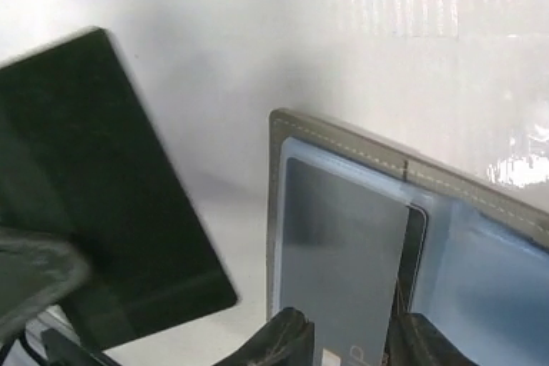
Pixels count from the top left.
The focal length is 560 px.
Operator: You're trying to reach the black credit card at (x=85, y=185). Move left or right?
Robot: left
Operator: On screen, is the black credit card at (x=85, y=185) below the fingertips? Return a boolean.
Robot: false
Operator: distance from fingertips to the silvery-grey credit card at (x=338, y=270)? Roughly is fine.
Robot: 0.05 meters
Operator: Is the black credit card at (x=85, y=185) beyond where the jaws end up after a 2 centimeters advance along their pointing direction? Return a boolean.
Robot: true
